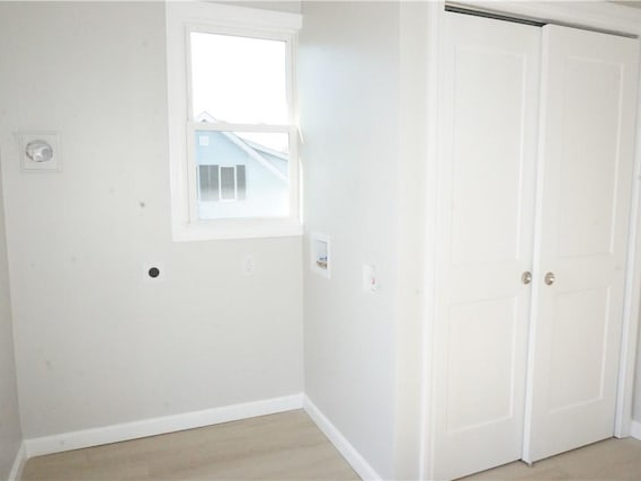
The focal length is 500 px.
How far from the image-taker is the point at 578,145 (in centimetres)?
241

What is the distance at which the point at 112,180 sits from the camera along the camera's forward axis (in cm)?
261

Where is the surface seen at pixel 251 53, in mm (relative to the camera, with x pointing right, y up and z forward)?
(-403, 1096, 2905)

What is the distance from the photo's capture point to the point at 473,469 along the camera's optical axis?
2.38 m

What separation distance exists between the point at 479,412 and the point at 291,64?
218 centimetres

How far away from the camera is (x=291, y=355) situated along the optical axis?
313 centimetres

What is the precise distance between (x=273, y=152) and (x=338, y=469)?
181 centimetres

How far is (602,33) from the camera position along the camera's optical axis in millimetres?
2441

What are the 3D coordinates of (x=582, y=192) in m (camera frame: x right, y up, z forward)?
(1.29, 0.24, 2.46)

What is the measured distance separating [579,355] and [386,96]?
1674mm

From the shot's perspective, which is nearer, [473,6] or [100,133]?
[473,6]

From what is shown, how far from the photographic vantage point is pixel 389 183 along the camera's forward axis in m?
2.10

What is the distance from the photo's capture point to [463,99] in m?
2.12

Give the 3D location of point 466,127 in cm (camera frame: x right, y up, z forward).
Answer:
(63, 49, 214)

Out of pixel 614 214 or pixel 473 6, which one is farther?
pixel 614 214

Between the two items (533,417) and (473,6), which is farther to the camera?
(533,417)

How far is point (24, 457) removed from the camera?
2558 millimetres

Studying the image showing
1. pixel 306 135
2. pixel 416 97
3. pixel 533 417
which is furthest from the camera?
pixel 306 135

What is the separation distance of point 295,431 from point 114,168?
1.79 metres

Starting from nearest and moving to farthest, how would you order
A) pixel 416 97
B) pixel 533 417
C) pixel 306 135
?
pixel 416 97 → pixel 533 417 → pixel 306 135

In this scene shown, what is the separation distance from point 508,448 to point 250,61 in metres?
2.52

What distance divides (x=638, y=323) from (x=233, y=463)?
7.53 ft

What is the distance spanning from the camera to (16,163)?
2.44 m
